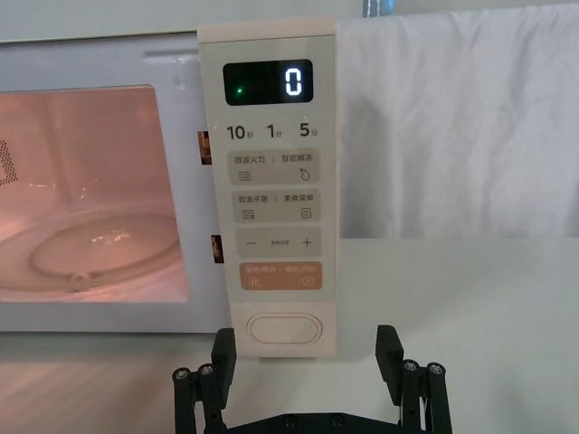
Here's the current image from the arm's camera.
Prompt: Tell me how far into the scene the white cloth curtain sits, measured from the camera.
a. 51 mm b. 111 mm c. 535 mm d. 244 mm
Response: c

